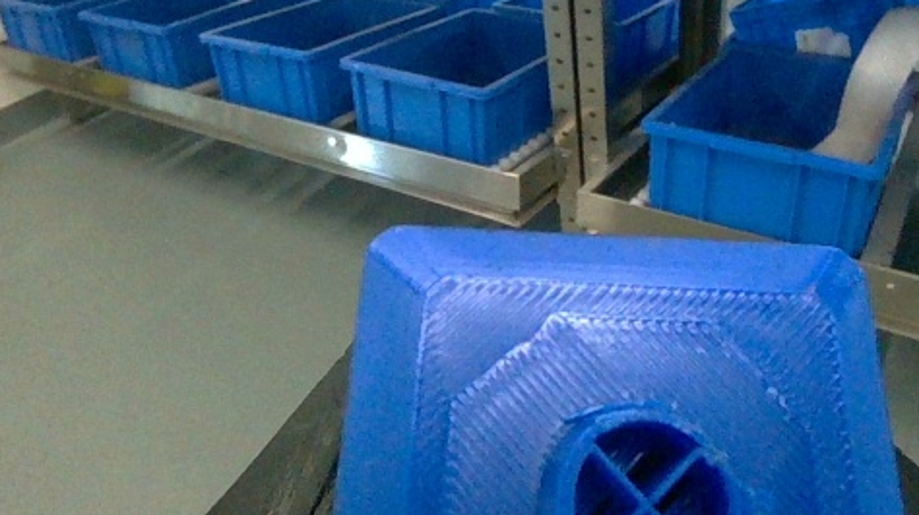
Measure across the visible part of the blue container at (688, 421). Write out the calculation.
Physical size ~ 4.7 cm
Endpoints: (346, 421), (887, 421)
Apparent size = 887 - 346 = 541 px
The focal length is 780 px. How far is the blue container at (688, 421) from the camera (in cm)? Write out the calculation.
Distance from the camera = focal length * physical size / apparent size = 780 * 4.7 / 541 = 6.8 cm
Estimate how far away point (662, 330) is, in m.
0.068
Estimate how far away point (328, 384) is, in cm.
7.6
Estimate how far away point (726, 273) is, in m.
0.070
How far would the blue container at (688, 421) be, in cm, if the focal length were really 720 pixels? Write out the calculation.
Distance from the camera = focal length * physical size / apparent size = 720 * 4.7 / 541 = 6.3 cm
